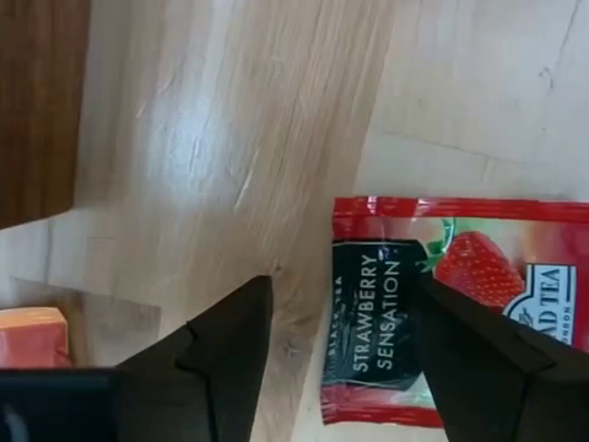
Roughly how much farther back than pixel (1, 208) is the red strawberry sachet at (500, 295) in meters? 0.024
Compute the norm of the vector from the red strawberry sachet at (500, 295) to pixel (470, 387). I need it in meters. 0.039
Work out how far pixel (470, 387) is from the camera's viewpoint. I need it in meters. 0.072
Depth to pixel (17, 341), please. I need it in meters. 0.100
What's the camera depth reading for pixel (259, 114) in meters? 0.095
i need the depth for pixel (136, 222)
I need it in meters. 0.100
